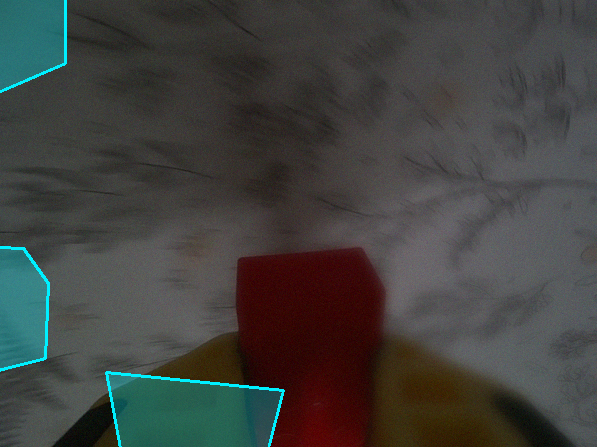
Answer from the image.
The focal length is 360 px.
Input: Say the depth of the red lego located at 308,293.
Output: I'd say 7.7 centimeters.
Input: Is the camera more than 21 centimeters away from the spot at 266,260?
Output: No
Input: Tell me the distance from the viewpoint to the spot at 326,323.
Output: Close to 7.7 centimeters.
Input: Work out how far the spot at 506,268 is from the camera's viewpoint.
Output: Approximately 14.1 centimeters.
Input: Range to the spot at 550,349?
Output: Around 15.8 centimeters.
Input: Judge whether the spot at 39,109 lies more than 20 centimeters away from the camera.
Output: No
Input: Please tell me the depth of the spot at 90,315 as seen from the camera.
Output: 14.4 centimeters or so.
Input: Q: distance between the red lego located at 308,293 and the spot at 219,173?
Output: About 6.3 centimeters.
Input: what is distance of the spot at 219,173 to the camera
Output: Depth: 12.3 centimeters.
